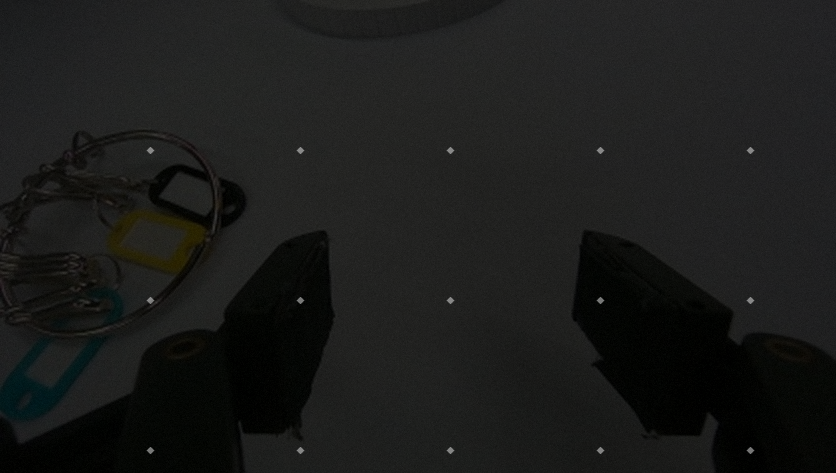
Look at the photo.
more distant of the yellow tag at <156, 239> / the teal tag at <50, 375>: The yellow tag.
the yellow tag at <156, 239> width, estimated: 2.3 cm.
